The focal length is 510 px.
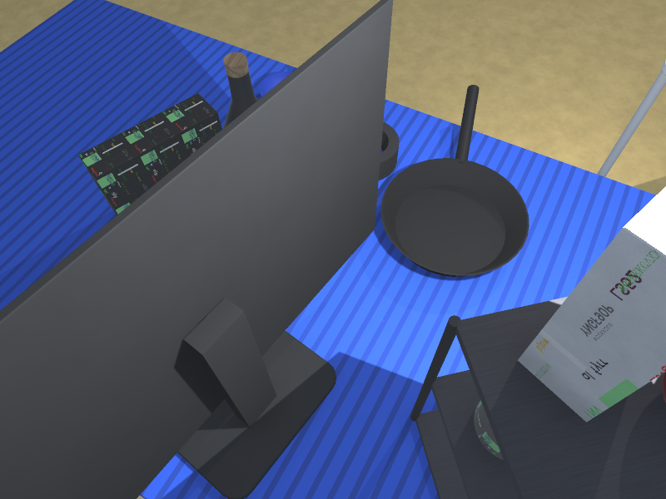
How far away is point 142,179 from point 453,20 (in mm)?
1893

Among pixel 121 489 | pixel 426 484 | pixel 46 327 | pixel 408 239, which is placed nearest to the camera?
pixel 46 327

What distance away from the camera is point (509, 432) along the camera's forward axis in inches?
15.25

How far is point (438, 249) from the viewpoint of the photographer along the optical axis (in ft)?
2.772

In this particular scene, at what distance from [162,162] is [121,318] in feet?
1.592

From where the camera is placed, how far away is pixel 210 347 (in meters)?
0.467

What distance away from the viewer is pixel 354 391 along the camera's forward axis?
2.374 ft

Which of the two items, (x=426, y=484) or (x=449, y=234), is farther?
(x=449, y=234)

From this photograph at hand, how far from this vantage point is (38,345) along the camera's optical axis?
0.328 m

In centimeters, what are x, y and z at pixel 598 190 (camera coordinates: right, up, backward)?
(47.3, 10.5, -90.9)

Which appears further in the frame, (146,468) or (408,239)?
(408,239)

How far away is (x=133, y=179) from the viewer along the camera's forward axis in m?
0.798

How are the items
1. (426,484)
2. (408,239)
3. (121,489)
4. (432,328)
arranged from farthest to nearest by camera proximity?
(408,239)
(432,328)
(426,484)
(121,489)

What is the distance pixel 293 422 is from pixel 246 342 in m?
0.219

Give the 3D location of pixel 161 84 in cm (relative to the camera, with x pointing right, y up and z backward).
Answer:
(-36.7, 35.4, -109.1)

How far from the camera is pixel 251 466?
66.3cm

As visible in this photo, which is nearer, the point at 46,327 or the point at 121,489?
the point at 46,327

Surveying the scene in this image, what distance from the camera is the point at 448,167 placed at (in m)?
0.904

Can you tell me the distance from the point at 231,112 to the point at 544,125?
4.968 ft

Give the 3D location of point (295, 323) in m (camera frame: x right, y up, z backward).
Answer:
(-0.057, -0.115, -0.782)

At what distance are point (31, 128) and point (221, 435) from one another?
0.757m

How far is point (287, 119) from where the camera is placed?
16.70 inches

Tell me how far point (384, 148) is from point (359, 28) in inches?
20.81
